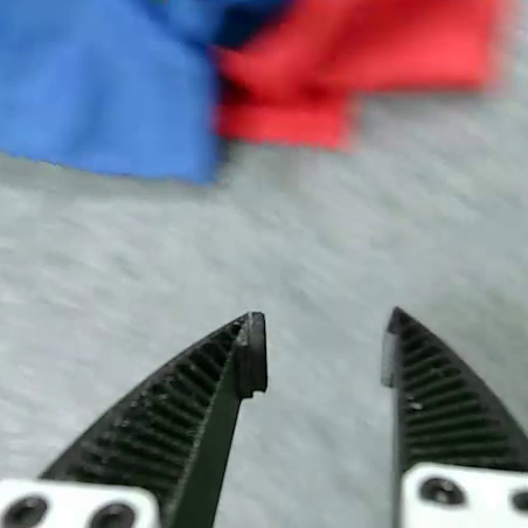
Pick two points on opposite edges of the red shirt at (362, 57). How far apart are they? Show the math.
True span: about 13.0 cm
Endpoints: (217, 57), (502, 57)
Apparent span = 502 - 217 = 285 px
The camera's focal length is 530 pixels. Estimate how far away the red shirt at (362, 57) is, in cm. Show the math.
Distance = focal length * true span / apparent span = 530 * 13.0 / 285 = 24.2 cm
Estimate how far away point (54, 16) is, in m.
0.26
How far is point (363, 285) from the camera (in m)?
0.23
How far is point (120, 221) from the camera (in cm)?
25.6
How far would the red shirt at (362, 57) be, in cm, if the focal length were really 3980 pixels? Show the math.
Distance = focal length * true span / apparent span = 3980 * 13.0 / 285 = 181.5 cm
